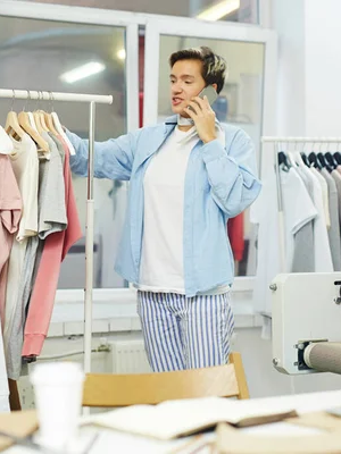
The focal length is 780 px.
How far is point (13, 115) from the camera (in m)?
2.531
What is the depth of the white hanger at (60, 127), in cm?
259.1
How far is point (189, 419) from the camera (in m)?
1.208
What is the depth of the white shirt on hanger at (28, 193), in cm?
240.2
